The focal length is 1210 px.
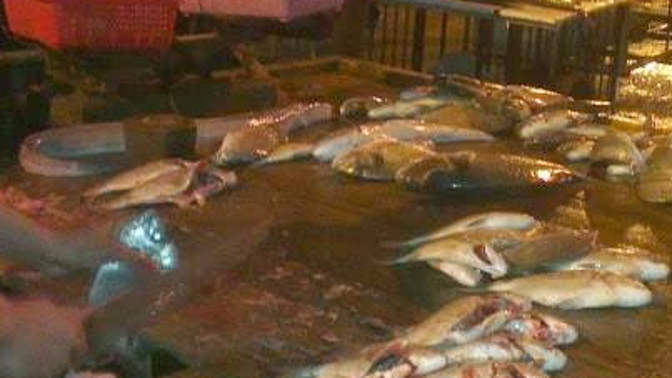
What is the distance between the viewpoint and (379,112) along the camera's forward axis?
4.31 meters

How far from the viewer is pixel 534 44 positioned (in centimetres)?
918

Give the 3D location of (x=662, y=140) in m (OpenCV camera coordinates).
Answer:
(1.12, -0.17, 4.05)

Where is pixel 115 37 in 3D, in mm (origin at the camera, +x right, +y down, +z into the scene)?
(-757, -530, 4383)

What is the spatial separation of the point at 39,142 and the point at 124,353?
4.06ft

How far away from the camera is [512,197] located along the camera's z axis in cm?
356

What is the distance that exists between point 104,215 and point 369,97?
180 centimetres

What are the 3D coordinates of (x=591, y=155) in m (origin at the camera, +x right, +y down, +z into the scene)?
(0.84, -0.11, 3.91)

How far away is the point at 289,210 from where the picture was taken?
338cm

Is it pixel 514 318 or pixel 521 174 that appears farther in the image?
pixel 521 174

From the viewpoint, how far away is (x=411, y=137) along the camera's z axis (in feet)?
13.0

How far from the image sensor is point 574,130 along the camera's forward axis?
13.6 ft

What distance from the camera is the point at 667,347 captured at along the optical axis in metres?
2.50

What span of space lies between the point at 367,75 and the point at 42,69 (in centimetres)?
141

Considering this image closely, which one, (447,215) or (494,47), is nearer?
(447,215)

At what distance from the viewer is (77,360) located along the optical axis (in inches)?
85.4

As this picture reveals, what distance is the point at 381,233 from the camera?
3203 mm

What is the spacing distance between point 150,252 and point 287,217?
677 millimetres

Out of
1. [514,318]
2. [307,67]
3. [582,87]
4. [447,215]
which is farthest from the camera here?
[582,87]

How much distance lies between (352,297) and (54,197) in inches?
40.3

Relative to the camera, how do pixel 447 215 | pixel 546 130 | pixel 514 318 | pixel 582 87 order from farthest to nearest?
1. pixel 582 87
2. pixel 546 130
3. pixel 447 215
4. pixel 514 318

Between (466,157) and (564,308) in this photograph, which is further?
(466,157)

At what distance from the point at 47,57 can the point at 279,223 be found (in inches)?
64.7
